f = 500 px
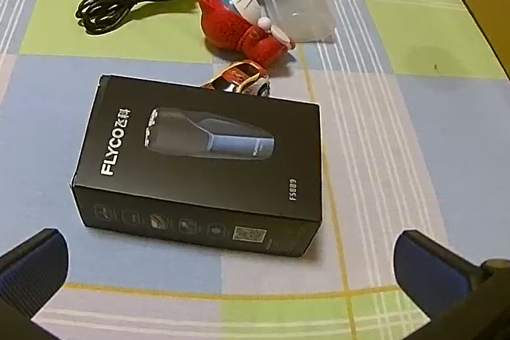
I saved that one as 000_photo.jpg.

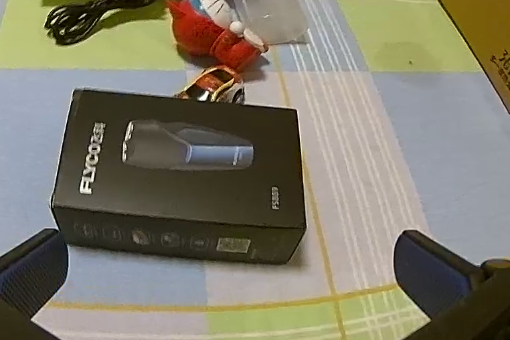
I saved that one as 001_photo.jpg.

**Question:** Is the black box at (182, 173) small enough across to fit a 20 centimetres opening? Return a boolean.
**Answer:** True

